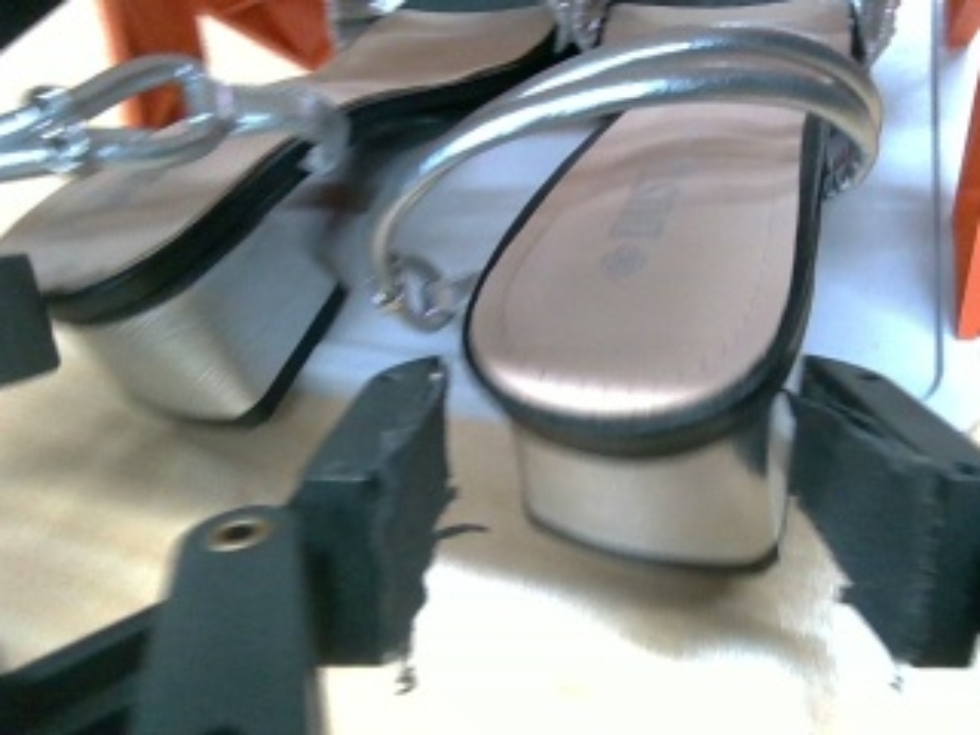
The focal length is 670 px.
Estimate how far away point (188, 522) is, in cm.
17.2
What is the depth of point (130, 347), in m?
0.149
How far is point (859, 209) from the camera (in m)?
0.171
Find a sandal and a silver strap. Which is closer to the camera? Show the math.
Sandal: pixel (666, 396), depth ~ 9.1 cm
Silver strap: pixel (38, 142), depth ~ 12.5 cm
Compare the depths: 9.1 < 12.5
Answer: sandal
